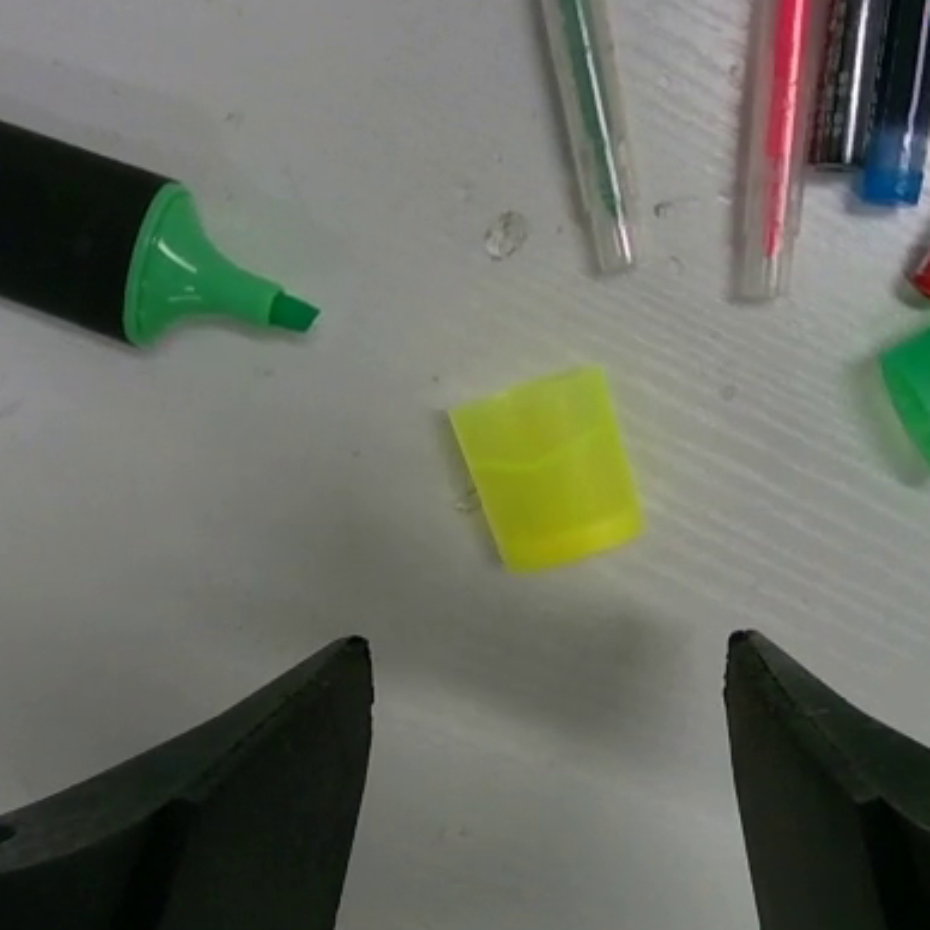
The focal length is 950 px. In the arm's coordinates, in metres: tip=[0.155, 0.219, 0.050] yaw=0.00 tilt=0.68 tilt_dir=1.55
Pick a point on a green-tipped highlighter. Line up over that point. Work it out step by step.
Green-tipped highlighter: pixel (80, 236)
Where the gripper would land: (553, 604)
Offset right in the picture ≈ -0.070 m
Offset up in the picture ≈ 0.066 m
Picture right, in the arm's axes = (cos(yaw), sin(yaw)) = (cos(0.00), sin(0.00)) = (1.000, 0.000)
Picture up, in the arm's axes = (-sin(yaw), cos(yaw)) = (0.000, 1.000)
Move = offset right × picture right + offset up × picture up = -0.070 × (1.000, 0.000) + 0.066 × (0.000, 1.000) = (-0.070, 0.066) m
New position = tip + move = (0.155, 0.219) + (-0.070, 0.066) = (0.085, 0.285) m
Length of the move = √((-0.070)² + 0.066²) = 0.096 m
Lined up before moving (within 0.02 m)? 0.096 ≥ 0.02, so no
